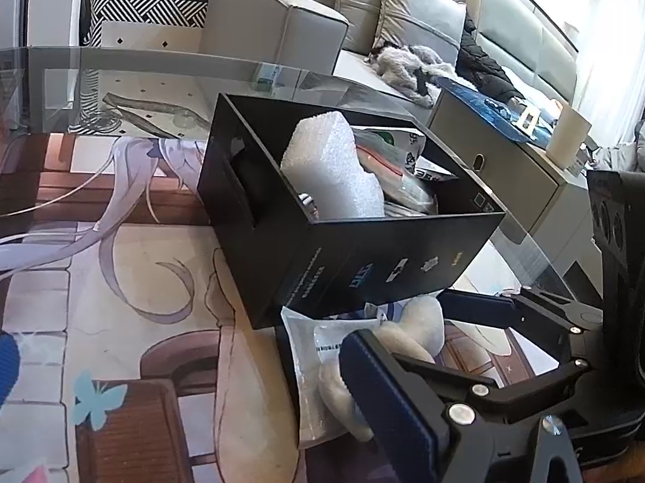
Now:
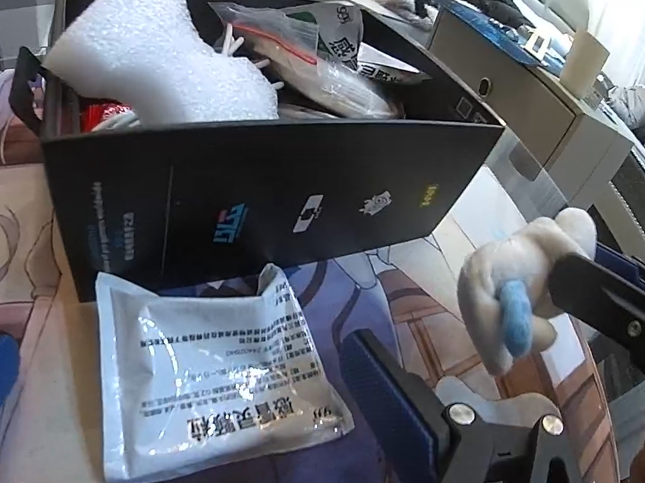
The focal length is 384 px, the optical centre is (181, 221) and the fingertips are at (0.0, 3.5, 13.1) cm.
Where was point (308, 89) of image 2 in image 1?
[388, 189]
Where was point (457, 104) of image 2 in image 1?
[474, 197]
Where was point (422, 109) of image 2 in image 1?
[450, 199]
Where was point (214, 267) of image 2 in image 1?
[339, 303]
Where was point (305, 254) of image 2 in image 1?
[382, 298]
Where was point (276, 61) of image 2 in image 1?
[373, 171]
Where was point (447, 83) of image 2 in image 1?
[468, 181]
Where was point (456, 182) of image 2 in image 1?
[472, 250]
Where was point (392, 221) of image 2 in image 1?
[433, 276]
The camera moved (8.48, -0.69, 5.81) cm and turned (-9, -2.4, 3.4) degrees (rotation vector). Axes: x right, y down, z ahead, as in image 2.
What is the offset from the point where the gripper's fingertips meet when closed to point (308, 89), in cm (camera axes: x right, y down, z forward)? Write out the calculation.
Match in image 1: (388, 189)
Lens distortion: too large to triangulate
Depth ≈ 14.8 cm
Right of the camera ≈ 5.3 cm
Down from the camera ≈ -5.5 cm
Offset = (right, down, depth) - fingertips = (5.3, -5.5, 14.8) - (0.0, 3.5, 13.1) = (5.3, -9.0, 1.7) cm
Between the fingers? no
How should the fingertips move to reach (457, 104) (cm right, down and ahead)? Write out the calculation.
Match in image 1: (474, 197)
Lens distortion: too large to triangulate
Depth ≈ 14.0 cm
Right of the camera ≈ 13.0 cm
Down from the camera ≈ -5.6 cm
Offset = (right, down, depth) - fingertips = (13.0, -5.6, 14.0) - (0.0, 3.5, 13.1) = (13.0, -9.1, 0.9) cm
Between the fingers? no
